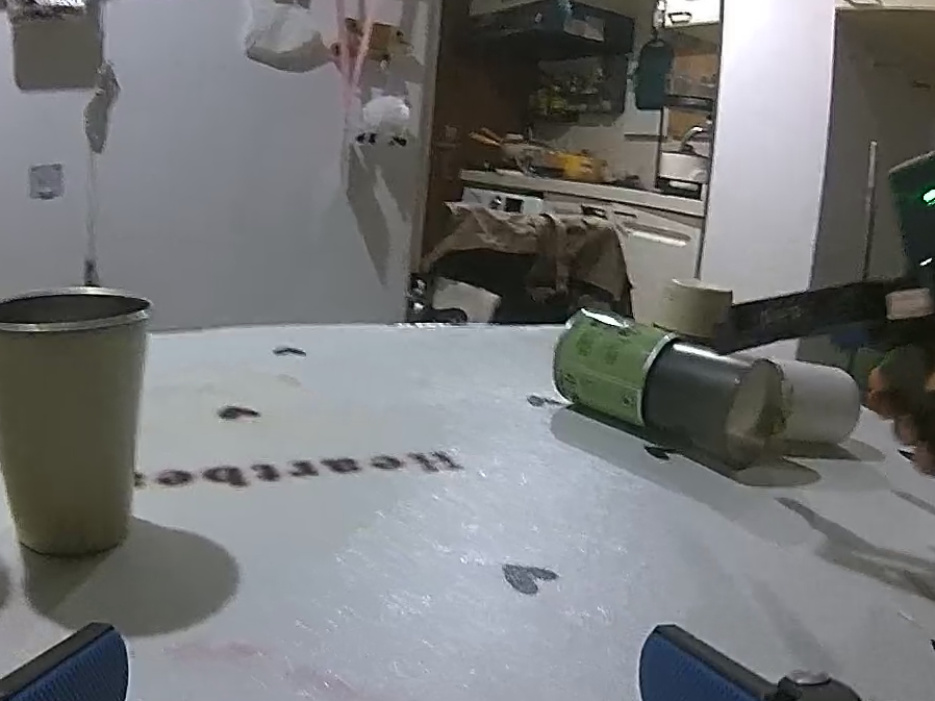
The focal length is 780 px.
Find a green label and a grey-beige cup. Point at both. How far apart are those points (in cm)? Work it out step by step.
Green label: at (602, 359), depth ≈ 52.8 cm
Grey-beige cup: at (64, 354), depth ≈ 27.5 cm
Difference across the image ≈ 27.5 cm
Depth difference = 52.8 − 27.5 = 25.3 cm
Straight-line distance = √(difference across the image² + depth difference²) = √(27.5² + 25.3²) = 37.4 cm
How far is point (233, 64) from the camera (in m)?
1.161
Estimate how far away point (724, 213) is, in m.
1.947
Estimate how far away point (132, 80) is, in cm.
111.7
